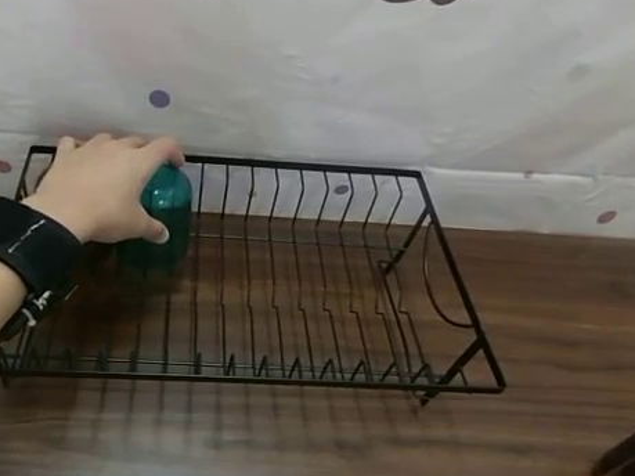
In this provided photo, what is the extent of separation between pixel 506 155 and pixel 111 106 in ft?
1.35

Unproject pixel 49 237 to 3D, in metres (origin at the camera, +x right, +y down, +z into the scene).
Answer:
(-0.174, -0.001, 0.395)

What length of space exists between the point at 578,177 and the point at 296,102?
0.35 metres

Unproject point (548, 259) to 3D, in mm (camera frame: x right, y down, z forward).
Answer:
(270, 30, 831)

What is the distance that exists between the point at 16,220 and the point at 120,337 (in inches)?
8.64

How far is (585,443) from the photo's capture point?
0.62 meters

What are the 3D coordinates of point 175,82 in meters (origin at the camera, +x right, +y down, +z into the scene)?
(-0.129, -0.157, 0.580)

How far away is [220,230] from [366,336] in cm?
18.9

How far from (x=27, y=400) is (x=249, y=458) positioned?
20.4 cm

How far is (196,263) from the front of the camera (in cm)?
63.3

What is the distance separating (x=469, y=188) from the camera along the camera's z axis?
761 millimetres

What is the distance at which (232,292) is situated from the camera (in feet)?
2.03

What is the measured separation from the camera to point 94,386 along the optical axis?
548 mm

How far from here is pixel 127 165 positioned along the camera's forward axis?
48.3 cm

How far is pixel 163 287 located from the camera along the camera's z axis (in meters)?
0.61

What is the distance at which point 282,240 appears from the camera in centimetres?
67.5

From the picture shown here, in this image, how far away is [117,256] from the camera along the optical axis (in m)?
0.60
